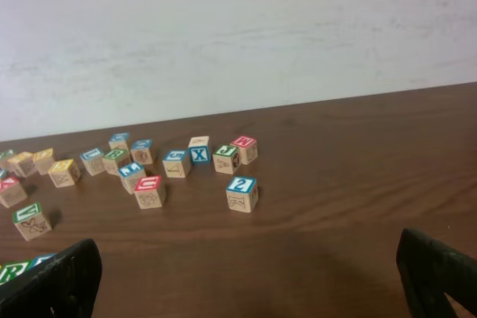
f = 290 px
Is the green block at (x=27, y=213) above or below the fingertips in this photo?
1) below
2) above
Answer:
2) above
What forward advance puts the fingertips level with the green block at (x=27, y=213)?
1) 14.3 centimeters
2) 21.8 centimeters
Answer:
2) 21.8 centimeters
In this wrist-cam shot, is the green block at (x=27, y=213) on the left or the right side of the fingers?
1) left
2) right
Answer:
1) left
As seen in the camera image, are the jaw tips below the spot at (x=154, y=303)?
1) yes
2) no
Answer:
2) no
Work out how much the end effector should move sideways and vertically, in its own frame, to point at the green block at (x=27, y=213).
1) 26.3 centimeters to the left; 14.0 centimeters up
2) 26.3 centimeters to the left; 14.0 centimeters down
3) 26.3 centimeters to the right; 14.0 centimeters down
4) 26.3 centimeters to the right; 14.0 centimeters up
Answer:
2) 26.3 centimeters to the left; 14.0 centimeters down
